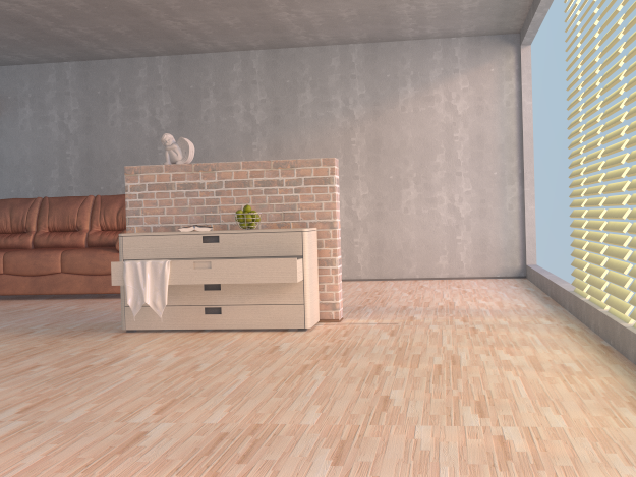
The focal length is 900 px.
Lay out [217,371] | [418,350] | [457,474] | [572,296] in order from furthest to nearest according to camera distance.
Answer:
[572,296], [418,350], [217,371], [457,474]

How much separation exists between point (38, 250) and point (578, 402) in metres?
6.04

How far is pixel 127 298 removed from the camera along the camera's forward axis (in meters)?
5.27

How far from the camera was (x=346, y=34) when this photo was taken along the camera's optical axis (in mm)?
8865

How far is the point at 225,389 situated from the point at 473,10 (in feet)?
17.8

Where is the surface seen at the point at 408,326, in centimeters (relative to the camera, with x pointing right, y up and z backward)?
(54, -53, -547)

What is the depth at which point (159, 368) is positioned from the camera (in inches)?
163

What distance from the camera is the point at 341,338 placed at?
5046 mm

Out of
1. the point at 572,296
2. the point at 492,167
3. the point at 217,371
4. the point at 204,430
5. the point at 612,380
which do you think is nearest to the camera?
the point at 204,430

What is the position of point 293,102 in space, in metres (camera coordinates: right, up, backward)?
(-0.26, 1.44, -9.49)

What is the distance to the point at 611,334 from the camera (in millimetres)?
4517

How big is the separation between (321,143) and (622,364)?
585 centimetres

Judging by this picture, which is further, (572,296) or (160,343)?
(572,296)

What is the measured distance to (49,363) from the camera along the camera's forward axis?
4383 millimetres

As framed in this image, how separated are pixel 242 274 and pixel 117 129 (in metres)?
5.09

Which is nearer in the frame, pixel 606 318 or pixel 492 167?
pixel 606 318

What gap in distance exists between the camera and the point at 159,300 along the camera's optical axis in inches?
207

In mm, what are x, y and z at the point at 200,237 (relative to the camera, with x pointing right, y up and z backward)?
(-709, 6, -5438)

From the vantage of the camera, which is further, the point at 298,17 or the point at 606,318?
the point at 298,17

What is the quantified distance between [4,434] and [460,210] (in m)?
6.90

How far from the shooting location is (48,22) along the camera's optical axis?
7.88 m

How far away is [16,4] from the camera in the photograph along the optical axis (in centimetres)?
719

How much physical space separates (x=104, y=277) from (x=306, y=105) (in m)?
2.90
